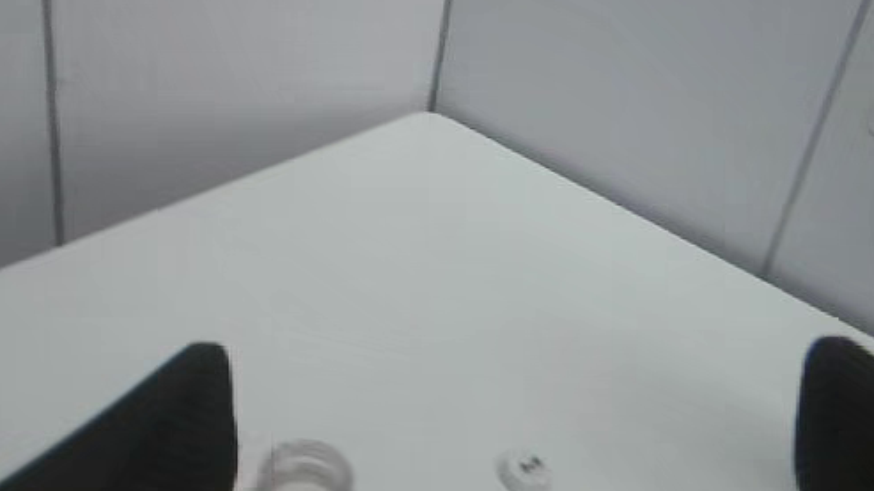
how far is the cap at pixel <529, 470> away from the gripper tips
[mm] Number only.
433
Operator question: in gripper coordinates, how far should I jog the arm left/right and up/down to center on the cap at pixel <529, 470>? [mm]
right by 14; down by 293
